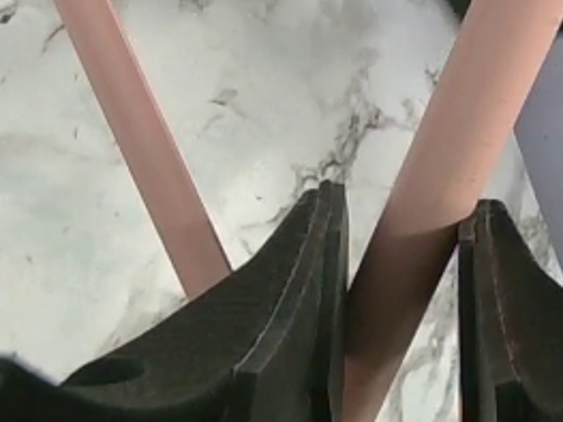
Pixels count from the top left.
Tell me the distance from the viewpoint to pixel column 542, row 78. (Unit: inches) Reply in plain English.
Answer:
The distance from the camera to pixel column 542, row 78 is 21.1 inches.
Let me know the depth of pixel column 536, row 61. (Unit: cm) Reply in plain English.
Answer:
The camera sees pixel column 536, row 61 at a depth of 11.4 centimetres.
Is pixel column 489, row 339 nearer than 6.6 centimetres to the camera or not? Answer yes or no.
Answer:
no
